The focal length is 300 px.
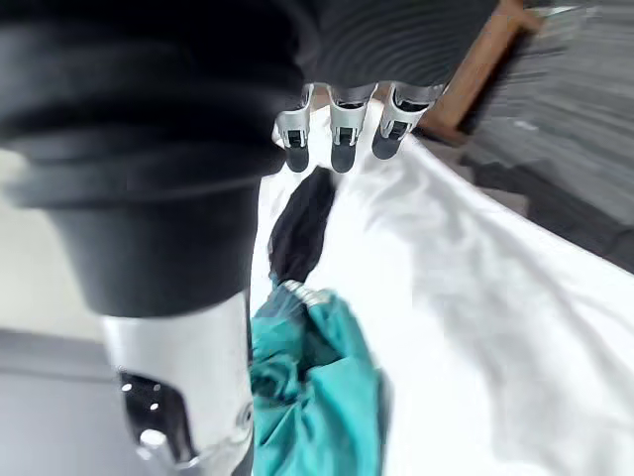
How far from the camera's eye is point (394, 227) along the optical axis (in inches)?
14.61

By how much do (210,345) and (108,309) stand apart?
0.095ft

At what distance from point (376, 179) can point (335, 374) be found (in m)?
0.332

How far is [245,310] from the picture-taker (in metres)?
0.094

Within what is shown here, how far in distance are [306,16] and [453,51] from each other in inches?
1.73

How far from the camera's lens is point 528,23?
2.994 feet

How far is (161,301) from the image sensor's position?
79 mm

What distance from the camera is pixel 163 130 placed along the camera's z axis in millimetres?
52

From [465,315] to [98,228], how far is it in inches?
10.24

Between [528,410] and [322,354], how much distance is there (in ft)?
0.584

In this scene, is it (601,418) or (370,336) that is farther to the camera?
(370,336)

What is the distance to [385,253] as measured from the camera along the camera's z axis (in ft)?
1.073

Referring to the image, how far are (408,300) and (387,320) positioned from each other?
2.7 cm

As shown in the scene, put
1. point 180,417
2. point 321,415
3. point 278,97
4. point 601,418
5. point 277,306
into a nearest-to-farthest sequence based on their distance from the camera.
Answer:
point 278,97 < point 180,417 < point 601,418 < point 321,415 < point 277,306

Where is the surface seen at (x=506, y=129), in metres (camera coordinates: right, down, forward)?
(0.600, -0.368, 0.913)

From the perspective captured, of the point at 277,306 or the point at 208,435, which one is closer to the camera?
the point at 208,435

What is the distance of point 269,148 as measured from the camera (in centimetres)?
6.5

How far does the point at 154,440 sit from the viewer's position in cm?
8.8

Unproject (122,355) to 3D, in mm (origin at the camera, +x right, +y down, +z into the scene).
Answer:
(-52, 29, 82)

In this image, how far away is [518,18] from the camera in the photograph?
905 millimetres

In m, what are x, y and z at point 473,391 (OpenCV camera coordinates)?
(0.107, 0.093, 0.196)

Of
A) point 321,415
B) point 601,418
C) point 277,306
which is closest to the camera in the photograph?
point 601,418

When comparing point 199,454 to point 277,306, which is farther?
point 277,306
